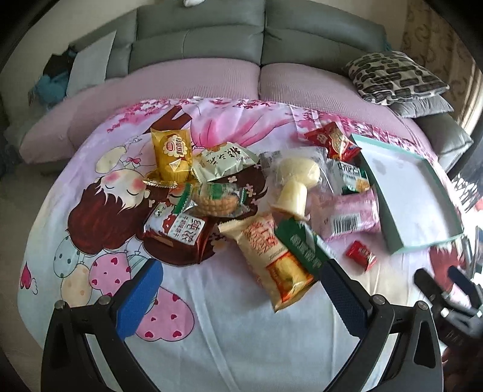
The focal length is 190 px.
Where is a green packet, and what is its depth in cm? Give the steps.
Location: (302, 241)
Endpoints: (293, 254), (316, 233)
Size in pixels = √((316 - 293)² + (254 - 233)²) = 31 px
True size ≈ 2.9 cm
Distance = focal length · true size / size in pixels = 190 · 2.9 / 31 = 17.8 cm
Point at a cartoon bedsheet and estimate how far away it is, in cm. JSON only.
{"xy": [210, 332], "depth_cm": 14.5}
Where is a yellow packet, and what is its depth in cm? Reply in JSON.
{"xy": [173, 151], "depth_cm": 21.4}
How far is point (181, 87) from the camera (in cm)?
45.3
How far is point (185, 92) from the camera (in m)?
0.43
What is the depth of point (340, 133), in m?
0.24
